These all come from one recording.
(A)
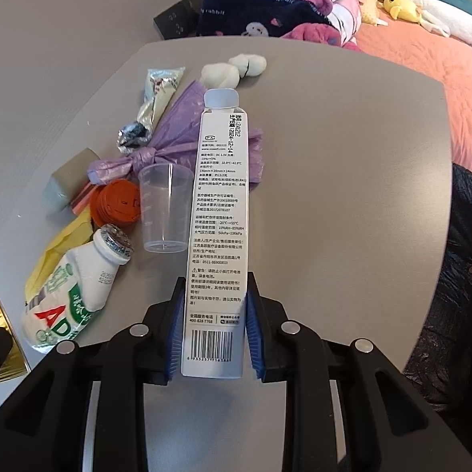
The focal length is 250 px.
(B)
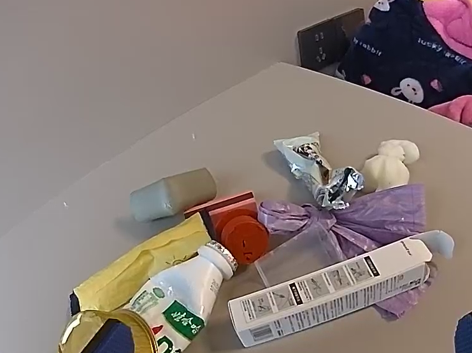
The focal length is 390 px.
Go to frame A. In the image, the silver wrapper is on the left.
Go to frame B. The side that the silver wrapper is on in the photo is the right.
